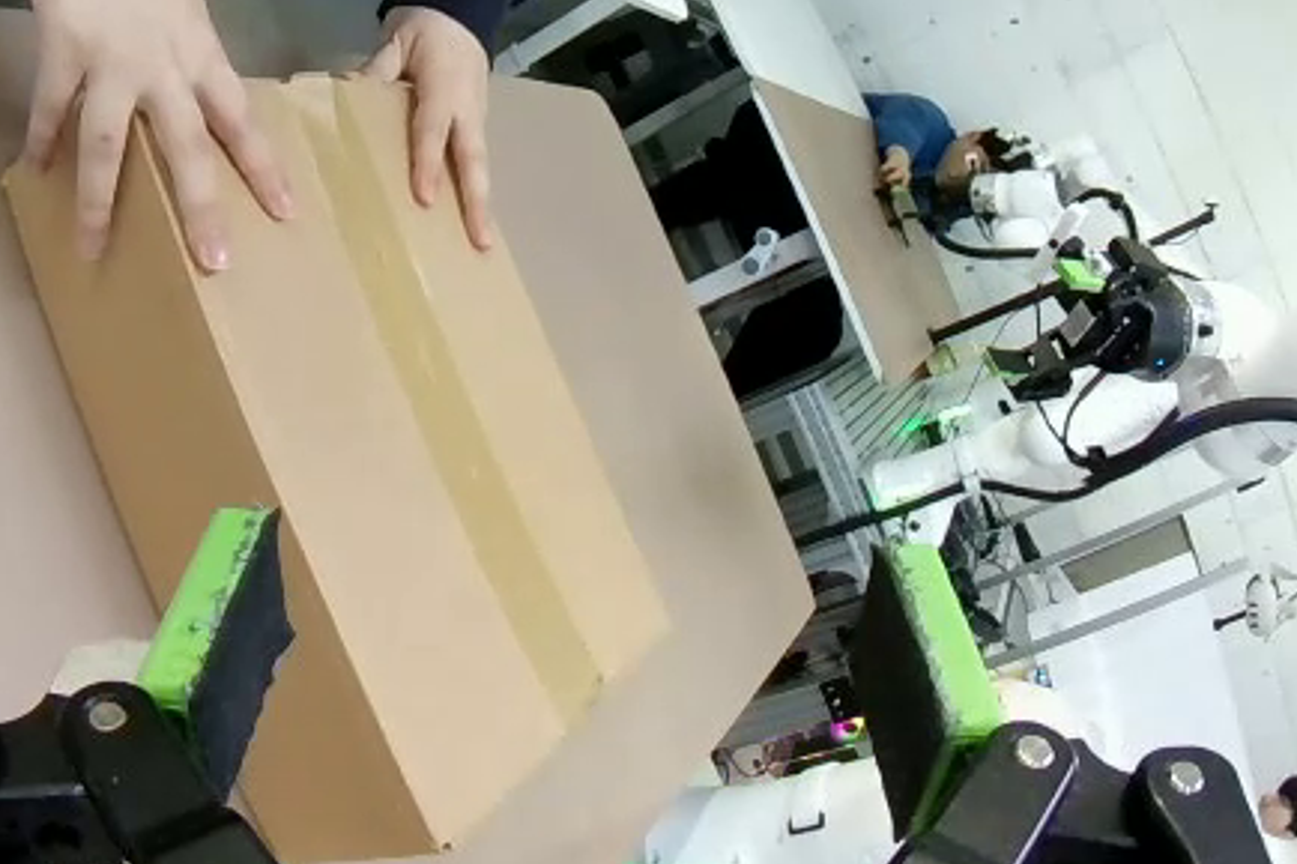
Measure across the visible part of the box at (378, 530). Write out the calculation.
Actual span ≈ 30.2 cm
Edge pixels: (223, 166), (495, 804)
Span in the image = sqrt((495 - 223)^2 + (804 - 166)^2) = 694 px
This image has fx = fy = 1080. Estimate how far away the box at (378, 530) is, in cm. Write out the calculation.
Distance from the camera = focal length * actual span / span in the image = 1080 * 30.2 / 694 = 47.0 cm
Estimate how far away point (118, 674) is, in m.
0.106
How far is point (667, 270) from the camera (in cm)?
108.8
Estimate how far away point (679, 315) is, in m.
1.072
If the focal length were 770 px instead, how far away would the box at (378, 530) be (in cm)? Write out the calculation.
Distance from the camera = focal length * actual span / span in the image = 770 * 30.2 / 694 = 33.5 cm
